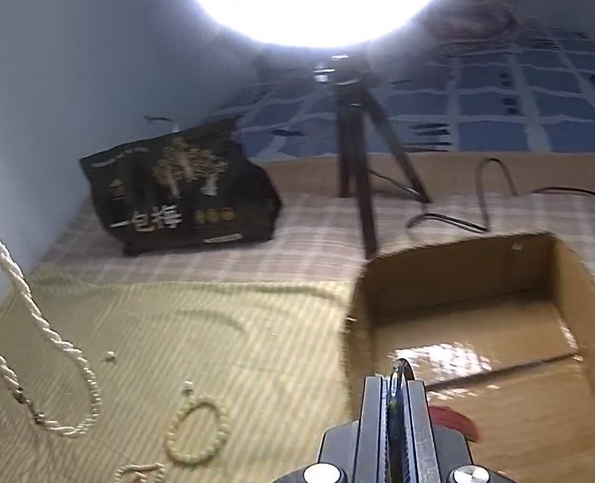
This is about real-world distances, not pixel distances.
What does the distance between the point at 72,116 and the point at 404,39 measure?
821 mm

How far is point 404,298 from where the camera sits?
1.148ft

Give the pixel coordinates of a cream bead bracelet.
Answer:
(197, 428)

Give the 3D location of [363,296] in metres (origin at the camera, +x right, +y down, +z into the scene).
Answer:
(0.051, 0.043, 0.335)

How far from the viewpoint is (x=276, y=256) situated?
19.04 inches

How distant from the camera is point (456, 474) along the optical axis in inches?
2.75

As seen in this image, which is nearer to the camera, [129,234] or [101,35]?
[129,234]

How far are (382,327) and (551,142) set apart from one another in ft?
1.44

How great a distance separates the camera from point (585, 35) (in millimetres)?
1087

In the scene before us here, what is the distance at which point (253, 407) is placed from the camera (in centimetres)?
33.1

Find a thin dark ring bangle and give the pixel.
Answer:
[400, 371]

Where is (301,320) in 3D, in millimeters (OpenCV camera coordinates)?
(2, 71, 391)

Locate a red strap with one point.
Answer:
(453, 418)

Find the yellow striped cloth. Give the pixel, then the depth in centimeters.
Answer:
(254, 350), 37.8 centimeters

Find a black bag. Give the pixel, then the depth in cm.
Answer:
[183,201], 50.9 cm

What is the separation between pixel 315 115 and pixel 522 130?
385mm

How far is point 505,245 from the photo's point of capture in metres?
0.32

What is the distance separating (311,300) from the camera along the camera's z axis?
40.5cm

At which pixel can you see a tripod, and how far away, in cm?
(361,151), 42.5 cm

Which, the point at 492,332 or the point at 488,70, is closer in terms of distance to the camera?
the point at 492,332

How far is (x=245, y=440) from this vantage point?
0.31 m

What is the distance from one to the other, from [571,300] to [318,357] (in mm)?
210

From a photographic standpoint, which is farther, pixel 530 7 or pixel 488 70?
pixel 530 7
